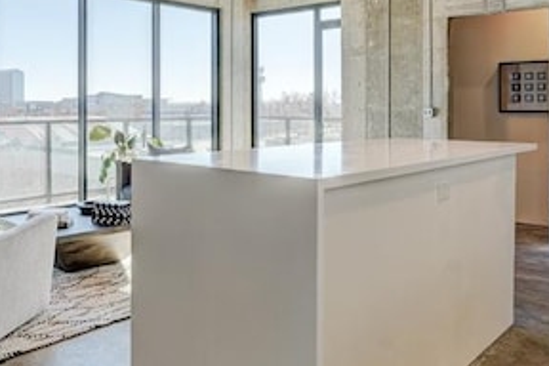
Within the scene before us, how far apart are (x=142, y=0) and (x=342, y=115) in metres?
3.02

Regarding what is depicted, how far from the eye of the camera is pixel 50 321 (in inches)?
135

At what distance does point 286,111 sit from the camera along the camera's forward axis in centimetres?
880

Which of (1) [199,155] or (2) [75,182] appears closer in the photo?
(1) [199,155]

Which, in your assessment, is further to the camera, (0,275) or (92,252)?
(92,252)

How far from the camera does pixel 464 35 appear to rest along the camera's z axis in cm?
713

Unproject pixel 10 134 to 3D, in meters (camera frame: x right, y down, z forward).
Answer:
(-2.91, -0.52, 5.91)

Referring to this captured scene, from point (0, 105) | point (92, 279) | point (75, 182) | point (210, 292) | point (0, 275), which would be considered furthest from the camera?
point (75, 182)

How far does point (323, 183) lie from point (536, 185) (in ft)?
19.2

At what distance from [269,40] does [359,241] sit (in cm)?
705

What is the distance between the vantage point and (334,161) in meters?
2.40

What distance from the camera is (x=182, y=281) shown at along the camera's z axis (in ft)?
7.49

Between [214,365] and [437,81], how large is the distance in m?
5.09

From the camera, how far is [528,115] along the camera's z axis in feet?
22.8

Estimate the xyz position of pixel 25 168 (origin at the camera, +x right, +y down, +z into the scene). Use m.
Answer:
(-2.87, -0.15, 6.24)

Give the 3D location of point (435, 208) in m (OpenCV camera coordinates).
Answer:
(0.70, 0.10, 2.77)

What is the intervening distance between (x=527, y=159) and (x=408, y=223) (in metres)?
5.04

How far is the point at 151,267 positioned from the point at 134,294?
0.16 meters

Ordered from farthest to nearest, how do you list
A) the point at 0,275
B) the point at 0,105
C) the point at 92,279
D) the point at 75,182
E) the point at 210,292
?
1. the point at 75,182
2. the point at 0,105
3. the point at 92,279
4. the point at 0,275
5. the point at 210,292

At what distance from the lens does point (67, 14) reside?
6336 mm

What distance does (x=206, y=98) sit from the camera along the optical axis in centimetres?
851

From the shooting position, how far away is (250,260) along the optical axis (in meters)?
2.05

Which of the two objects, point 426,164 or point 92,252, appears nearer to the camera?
point 426,164
